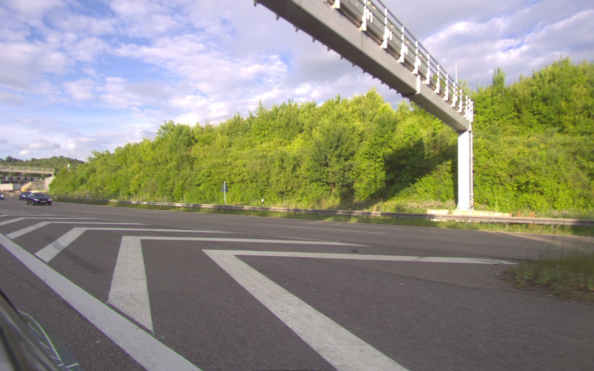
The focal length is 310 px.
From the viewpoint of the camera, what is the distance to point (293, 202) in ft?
99.0

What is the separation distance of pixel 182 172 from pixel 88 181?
34929 millimetres

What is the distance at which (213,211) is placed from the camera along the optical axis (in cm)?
2934

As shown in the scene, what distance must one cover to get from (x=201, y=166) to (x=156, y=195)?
7.40m

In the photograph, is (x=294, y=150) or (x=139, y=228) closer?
(x=139, y=228)

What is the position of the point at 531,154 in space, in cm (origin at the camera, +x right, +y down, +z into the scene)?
(1726, -208, 2225)

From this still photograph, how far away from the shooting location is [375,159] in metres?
28.5

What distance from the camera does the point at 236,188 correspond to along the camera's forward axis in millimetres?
34060

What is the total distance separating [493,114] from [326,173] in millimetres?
18420

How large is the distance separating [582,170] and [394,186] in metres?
12.1

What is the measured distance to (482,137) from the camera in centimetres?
2514

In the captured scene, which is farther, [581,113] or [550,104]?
[550,104]

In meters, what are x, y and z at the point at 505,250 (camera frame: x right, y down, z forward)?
(5.47, 1.64, 7.92)

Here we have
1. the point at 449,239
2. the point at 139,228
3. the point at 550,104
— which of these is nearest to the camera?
the point at 449,239

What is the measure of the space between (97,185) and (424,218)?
195ft

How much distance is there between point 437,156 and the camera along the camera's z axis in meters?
26.3

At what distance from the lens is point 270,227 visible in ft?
47.2

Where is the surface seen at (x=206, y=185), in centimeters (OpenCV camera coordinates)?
(-1004, 18, 3627)

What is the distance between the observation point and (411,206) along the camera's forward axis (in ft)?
77.3

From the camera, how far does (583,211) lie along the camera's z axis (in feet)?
63.0

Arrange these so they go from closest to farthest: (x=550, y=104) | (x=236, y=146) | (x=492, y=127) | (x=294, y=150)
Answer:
1. (x=492, y=127)
2. (x=550, y=104)
3. (x=294, y=150)
4. (x=236, y=146)

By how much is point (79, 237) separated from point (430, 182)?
76.1 ft
